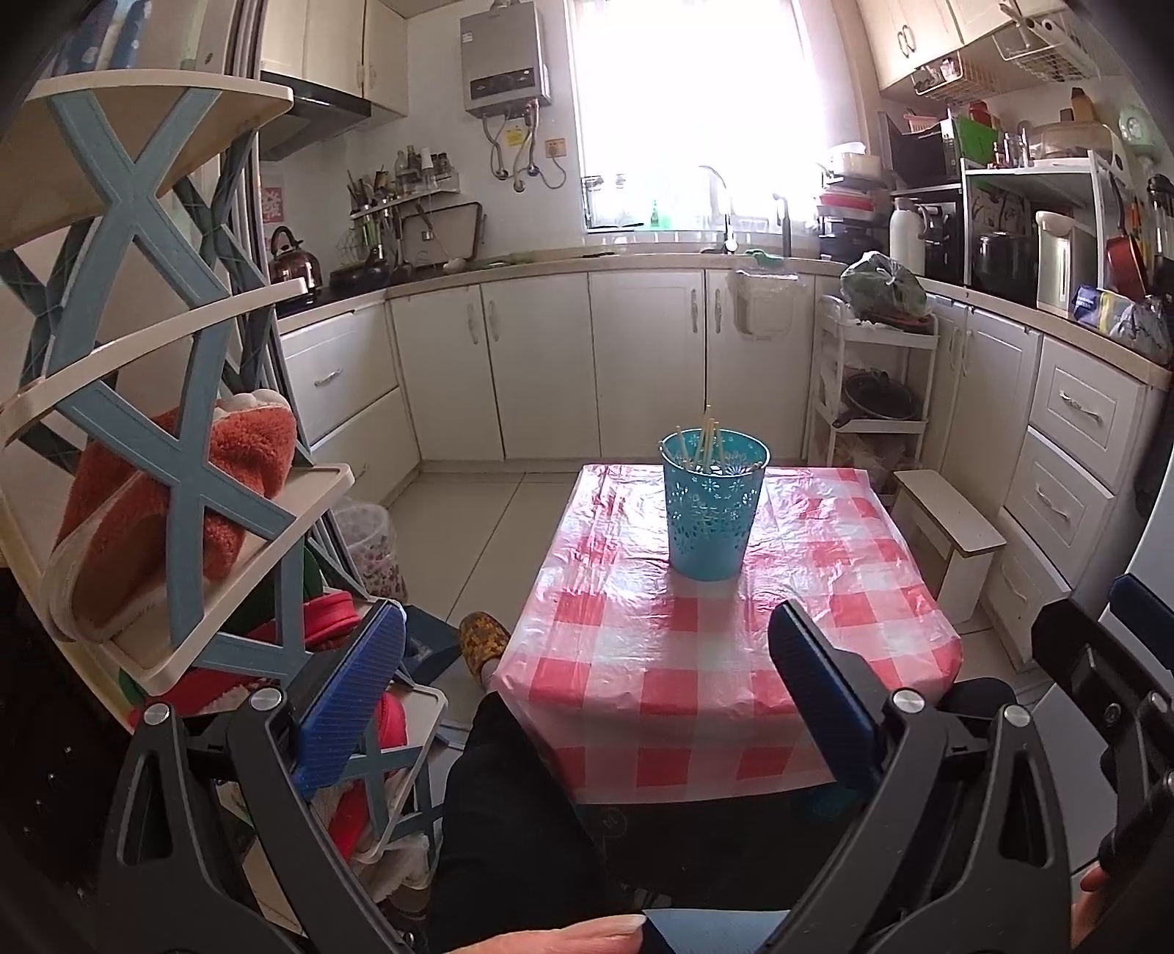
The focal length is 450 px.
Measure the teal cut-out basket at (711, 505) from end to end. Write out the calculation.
Physical span ≈ 16.5 cm
Opposite edges: (715, 451), (725, 579)
Apparent span = √((725 − 715)² + (579 − 451)²) = 128 px
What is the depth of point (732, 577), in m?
0.543
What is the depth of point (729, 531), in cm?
50.1
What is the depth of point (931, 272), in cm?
110.6
